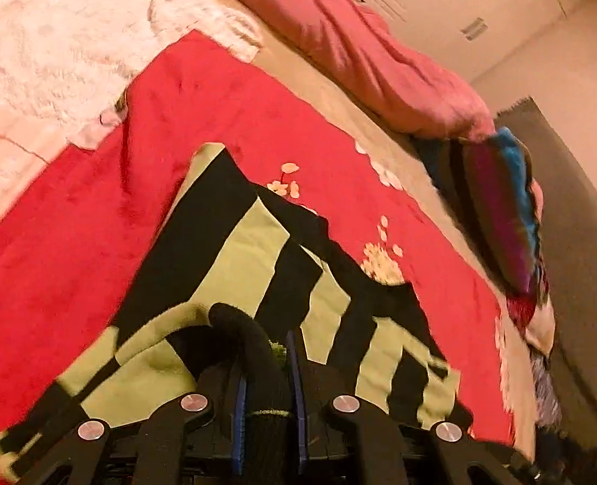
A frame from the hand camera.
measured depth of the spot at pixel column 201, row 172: 0.213 m
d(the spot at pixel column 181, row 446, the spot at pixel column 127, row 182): 0.196 m
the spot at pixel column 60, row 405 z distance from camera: 0.106 m
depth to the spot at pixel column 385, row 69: 0.671 m
